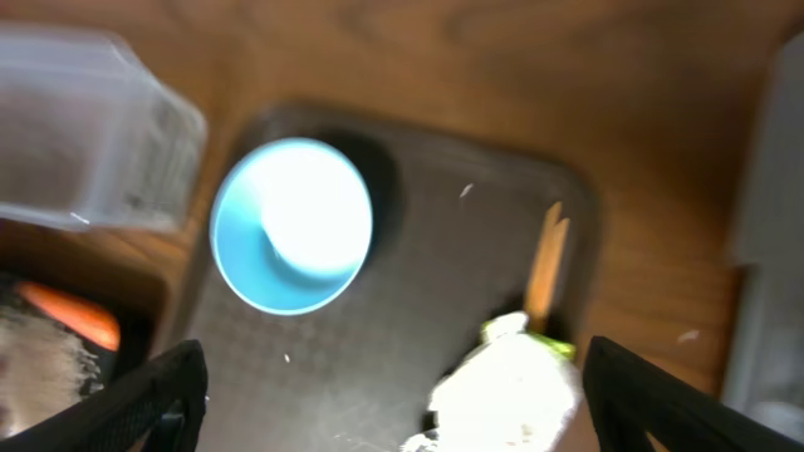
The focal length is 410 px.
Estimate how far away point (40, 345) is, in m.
0.364
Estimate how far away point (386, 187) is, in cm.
32.5
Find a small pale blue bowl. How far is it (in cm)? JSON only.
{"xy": [292, 225], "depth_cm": 33.1}
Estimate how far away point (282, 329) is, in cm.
32.3
